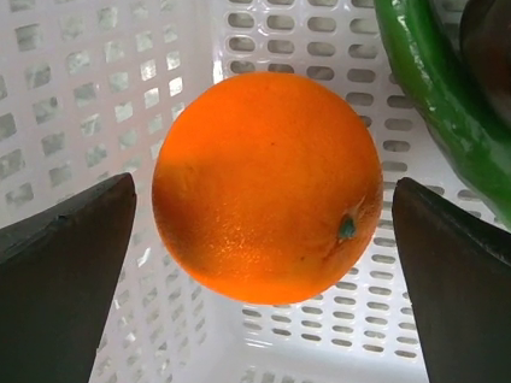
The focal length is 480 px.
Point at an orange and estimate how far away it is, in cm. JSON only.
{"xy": [269, 176], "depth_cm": 13.2}
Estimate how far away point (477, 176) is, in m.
0.151
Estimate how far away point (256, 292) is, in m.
0.137
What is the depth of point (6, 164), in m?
0.124
